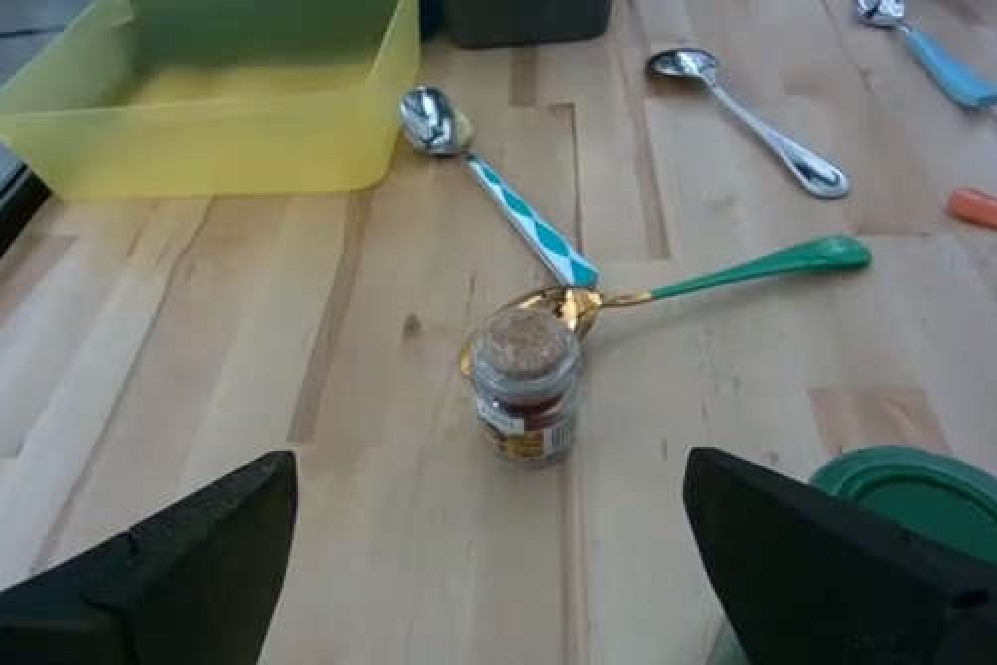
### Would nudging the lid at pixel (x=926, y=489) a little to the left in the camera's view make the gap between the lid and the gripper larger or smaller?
Smaller

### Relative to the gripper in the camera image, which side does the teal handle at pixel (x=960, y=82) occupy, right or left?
Right

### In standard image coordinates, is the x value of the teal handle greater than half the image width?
Yes

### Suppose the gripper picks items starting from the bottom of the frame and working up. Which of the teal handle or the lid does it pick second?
The teal handle

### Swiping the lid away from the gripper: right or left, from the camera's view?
Right

